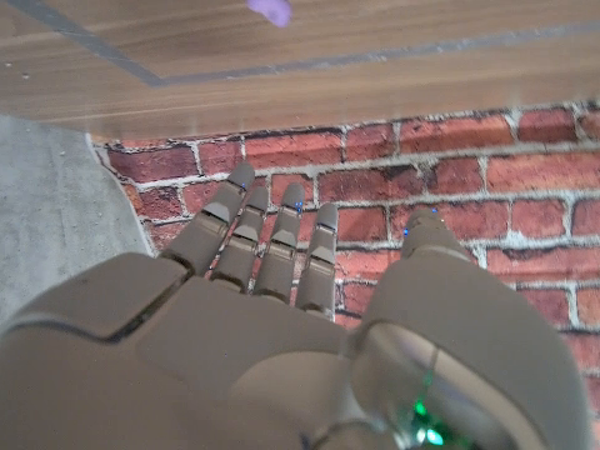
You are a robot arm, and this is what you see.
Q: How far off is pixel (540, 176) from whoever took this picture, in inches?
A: Roughly 18.4 inches from the viewpoint.
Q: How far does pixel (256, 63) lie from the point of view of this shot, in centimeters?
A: 24.1 centimeters or so.
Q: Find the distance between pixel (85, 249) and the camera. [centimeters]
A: It's 43.4 centimeters away.
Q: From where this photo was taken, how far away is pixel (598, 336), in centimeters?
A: The camera is 46.4 centimeters from pixel (598, 336).
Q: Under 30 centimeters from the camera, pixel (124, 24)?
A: yes
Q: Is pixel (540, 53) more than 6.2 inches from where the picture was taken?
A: yes
